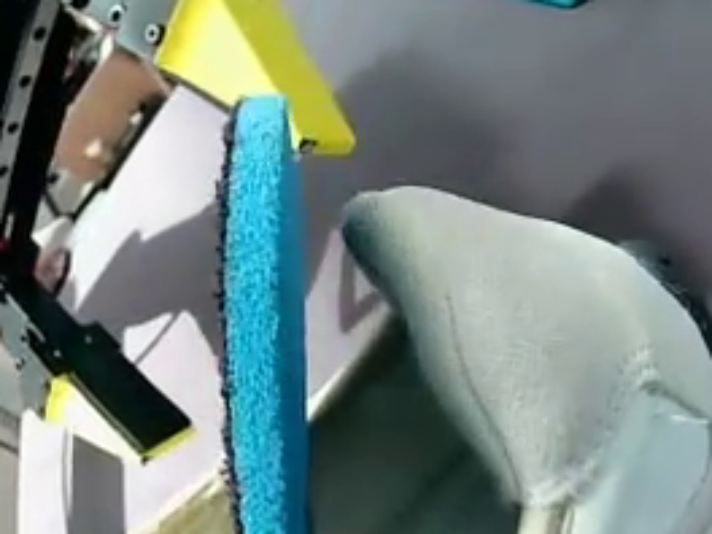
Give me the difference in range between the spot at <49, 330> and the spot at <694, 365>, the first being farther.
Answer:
63 mm
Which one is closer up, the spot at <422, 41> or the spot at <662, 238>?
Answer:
the spot at <662, 238>
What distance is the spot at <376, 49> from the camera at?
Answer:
371 mm
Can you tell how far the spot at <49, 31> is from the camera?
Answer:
130 mm
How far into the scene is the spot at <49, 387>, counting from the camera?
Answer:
134 mm
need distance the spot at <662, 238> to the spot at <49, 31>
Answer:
195 mm
